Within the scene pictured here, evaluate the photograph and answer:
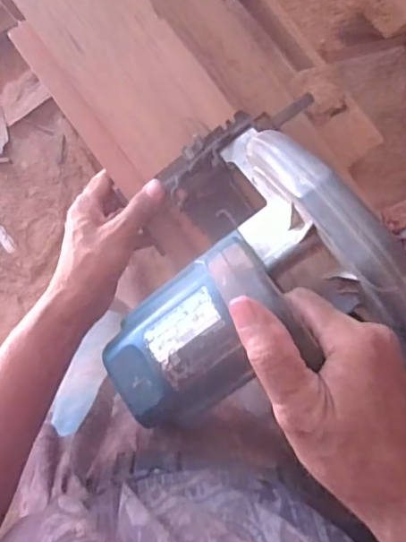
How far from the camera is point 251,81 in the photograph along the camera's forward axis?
0.512m

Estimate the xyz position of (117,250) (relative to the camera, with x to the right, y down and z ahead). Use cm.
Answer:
(-7.2, -1.8, 44.4)

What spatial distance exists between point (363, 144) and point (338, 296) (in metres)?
0.233

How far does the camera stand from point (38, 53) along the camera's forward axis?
1.546ft

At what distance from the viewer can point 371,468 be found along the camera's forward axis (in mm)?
295

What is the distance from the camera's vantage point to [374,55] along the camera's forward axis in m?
1.002

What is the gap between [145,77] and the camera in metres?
0.473

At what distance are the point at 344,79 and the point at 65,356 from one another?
2.790 ft

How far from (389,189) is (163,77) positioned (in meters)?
0.756

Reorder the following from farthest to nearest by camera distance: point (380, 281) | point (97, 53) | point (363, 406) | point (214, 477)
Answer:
point (97, 53) → point (214, 477) → point (380, 281) → point (363, 406)

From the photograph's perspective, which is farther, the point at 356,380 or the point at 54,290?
the point at 54,290

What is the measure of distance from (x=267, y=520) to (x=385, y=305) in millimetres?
141

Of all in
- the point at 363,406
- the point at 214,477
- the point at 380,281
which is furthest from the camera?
the point at 214,477

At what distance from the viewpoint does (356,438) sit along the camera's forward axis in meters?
0.292

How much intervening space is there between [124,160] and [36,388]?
214mm

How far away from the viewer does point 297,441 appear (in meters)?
0.297

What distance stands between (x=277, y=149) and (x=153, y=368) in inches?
7.05

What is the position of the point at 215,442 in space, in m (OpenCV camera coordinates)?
(0.008, 0.126, 0.430)

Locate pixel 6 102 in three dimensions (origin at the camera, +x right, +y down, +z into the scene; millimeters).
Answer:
(-457, -390, 1152)

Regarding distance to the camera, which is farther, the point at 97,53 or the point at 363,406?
the point at 97,53

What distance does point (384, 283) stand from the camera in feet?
1.067

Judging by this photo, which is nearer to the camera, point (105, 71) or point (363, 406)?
point (363, 406)

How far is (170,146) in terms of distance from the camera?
484mm
